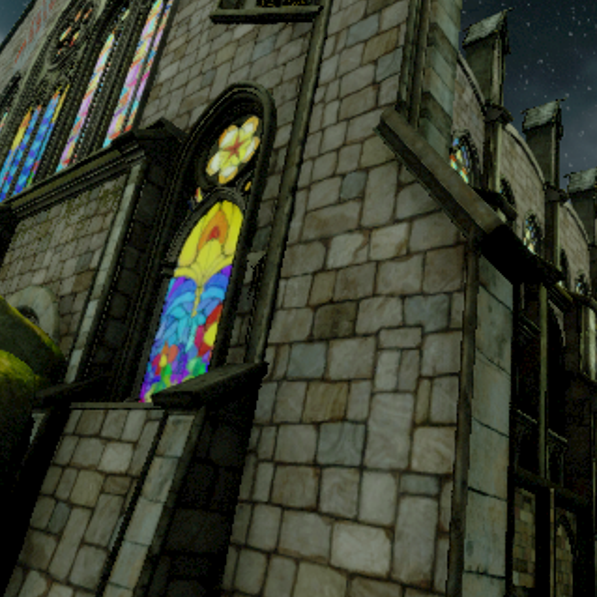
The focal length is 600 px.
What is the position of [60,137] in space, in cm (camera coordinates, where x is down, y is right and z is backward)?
(-416, -611, -1522)

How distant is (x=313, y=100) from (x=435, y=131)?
2.03 metres

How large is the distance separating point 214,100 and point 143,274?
126 inches

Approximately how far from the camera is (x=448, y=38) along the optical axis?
24.5 ft

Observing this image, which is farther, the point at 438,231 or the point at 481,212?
the point at 438,231

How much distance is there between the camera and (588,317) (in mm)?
16829

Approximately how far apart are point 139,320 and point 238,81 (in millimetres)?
4179

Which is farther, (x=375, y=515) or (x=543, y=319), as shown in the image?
(x=543, y=319)

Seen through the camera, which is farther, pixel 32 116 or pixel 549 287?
pixel 32 116

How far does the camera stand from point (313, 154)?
771 cm

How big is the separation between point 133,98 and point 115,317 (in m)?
6.46

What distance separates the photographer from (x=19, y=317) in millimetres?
9541

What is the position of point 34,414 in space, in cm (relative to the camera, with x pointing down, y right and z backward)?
(160, -368, -835)

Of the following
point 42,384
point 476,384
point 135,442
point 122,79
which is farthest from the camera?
point 122,79

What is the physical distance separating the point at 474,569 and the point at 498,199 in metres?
9.59

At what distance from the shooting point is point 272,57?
960cm

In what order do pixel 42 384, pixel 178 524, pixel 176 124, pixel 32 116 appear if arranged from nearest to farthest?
1. pixel 178 524
2. pixel 42 384
3. pixel 176 124
4. pixel 32 116

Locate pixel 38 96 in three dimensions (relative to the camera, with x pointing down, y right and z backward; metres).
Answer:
(-6.42, -8.23, -18.69)

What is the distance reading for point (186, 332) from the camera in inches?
418

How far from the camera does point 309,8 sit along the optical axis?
29.6 ft

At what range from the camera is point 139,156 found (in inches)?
389

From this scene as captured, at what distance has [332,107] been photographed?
783cm

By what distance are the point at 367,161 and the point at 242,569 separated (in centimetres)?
458
